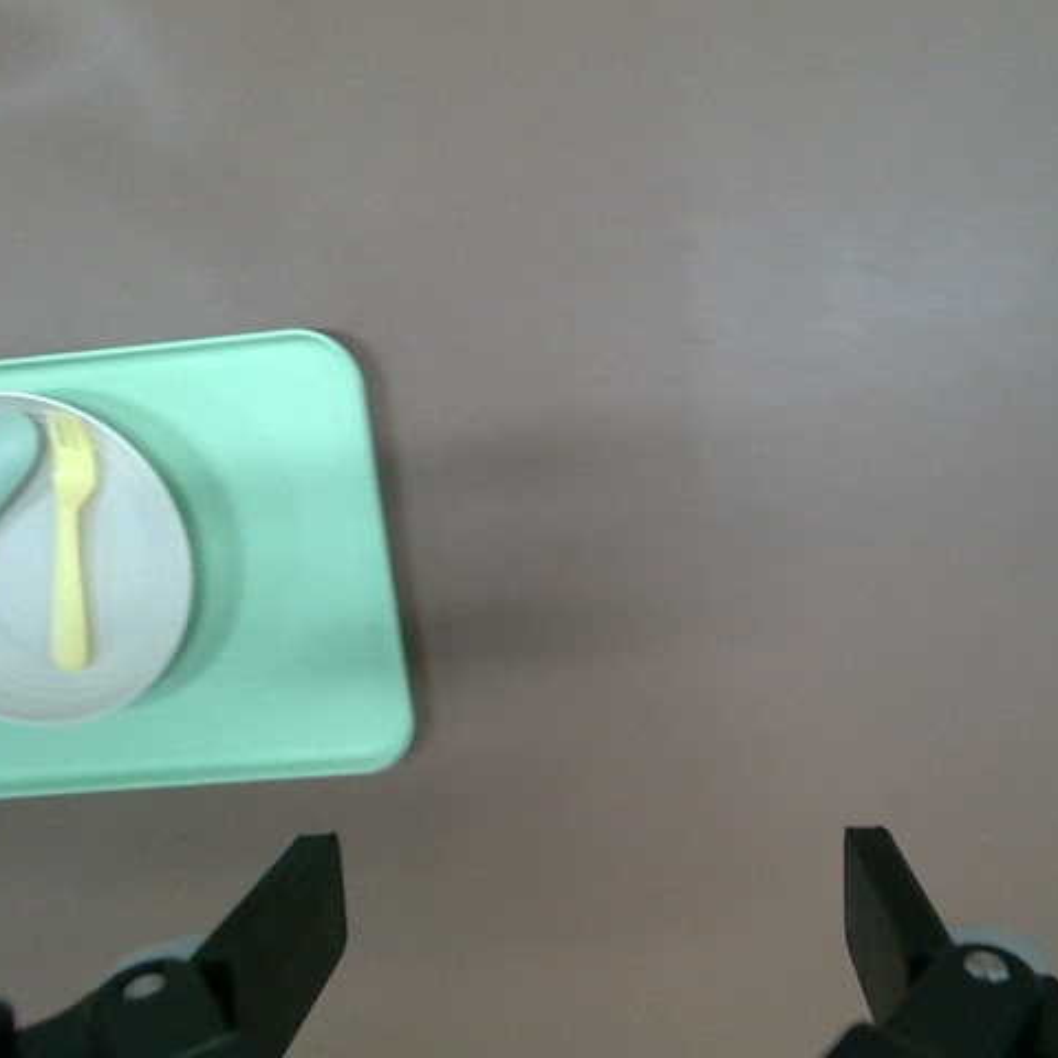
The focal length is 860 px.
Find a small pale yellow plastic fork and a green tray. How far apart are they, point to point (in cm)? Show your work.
Small pale yellow plastic fork: at (69, 441), depth ≈ 48.8 cm
Green tray: at (285, 684), depth ≈ 51.6 cm
Gap in the image plane ≈ 18.4 cm
Depth gap = 51.6 - 48.8 = 2.8 cm
Distance = √(gap in the image plane² + depth gap²) = √(18.4² + 2.8²) = 18.6 cm
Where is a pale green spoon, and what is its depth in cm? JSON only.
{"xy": [7, 441], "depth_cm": 48.6}
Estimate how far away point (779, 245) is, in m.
0.462
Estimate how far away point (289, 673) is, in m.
0.515
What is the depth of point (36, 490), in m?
0.499
